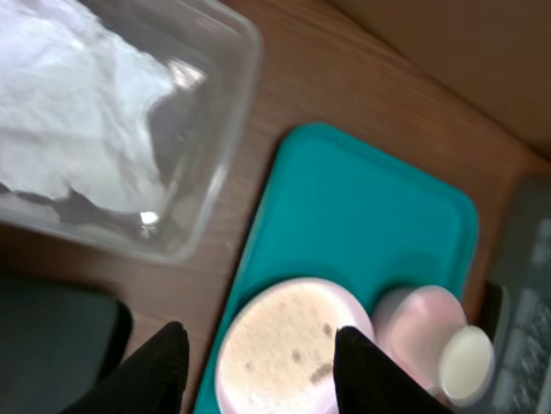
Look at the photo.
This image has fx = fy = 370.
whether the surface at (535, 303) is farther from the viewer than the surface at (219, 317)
yes
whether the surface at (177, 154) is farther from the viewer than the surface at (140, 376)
yes
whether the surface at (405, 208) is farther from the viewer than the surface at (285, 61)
yes
